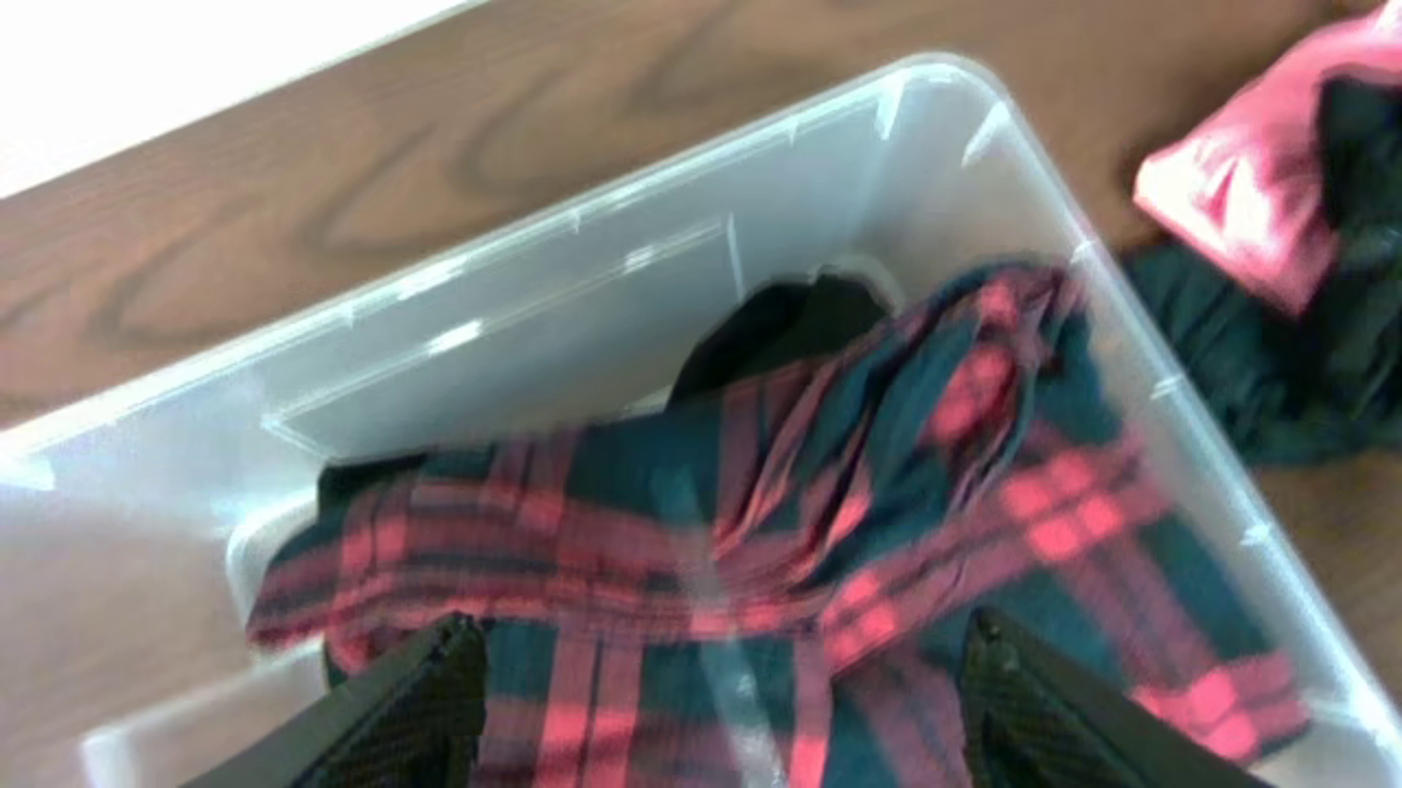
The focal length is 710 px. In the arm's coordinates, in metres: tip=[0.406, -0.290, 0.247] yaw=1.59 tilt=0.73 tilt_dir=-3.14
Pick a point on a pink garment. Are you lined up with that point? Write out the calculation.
Pink garment: at (1230, 184)
Going straight down, the gripper lands at: (697, 617)
Gap right in the picture ~ 0.253 m
Gap up in the picture ~ 0.195 m
Picture right, in the arm's axes = (cos(yaw), sin(yaw)) = (cos(1.59), sin(1.59)) = (-0.019, 1.000)
Picture up, in the arm's axes = (-sin(yaw), cos(yaw)) = (-1.000, -0.019)
Move = gap right * picture right + gap up * picture up = 0.253 * (-0.019, 1.000) + 0.195 * (-1.000, -0.019) = (-0.200, 0.249) m
Target = tip + move = (0.406, -0.290) + (-0.200, 0.249) = (0.206, -0.041) m
Distance to move = sqrt((-0.200)**2 + 0.249**2) = 0.319 m
Lined up (within 0.02 m)? 0.319 >= 0.02, so no
